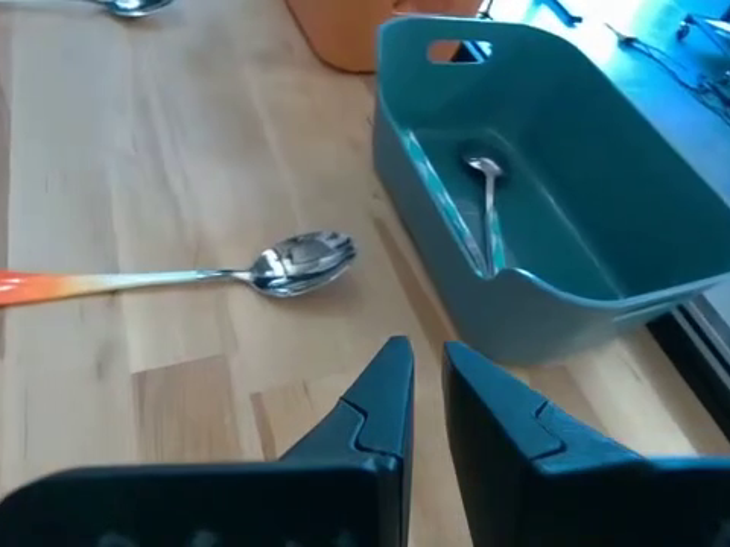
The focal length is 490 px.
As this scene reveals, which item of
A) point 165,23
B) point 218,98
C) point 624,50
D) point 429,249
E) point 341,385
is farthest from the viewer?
point 624,50

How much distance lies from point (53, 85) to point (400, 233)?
8.81 inches

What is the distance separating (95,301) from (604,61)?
2890mm

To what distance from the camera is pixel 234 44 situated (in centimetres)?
36.7

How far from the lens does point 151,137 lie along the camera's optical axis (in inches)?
11.55

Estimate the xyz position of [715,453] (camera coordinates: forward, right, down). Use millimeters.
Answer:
(243, 181, 93)

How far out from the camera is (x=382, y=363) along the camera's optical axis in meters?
0.09

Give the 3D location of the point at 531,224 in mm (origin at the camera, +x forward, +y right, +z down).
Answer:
(313, 108, -32)

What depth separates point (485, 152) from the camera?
0.34m

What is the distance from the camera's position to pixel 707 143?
222.1 cm

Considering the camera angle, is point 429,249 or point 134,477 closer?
point 134,477

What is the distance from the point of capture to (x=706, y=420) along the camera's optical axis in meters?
0.25

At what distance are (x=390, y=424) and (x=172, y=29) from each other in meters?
0.38

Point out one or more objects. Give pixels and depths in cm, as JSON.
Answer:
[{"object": "orange-handled spoon", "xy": [148, 277], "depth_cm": 23.6}, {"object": "silver spoon", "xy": [488, 189], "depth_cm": 31.5}, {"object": "teal bowl", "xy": [612, 228], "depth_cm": 29.5}]

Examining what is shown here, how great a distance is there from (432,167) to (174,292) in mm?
178

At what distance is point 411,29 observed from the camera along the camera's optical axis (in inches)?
11.10

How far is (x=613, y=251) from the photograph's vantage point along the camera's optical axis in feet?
0.97

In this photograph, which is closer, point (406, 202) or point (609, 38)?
point (406, 202)
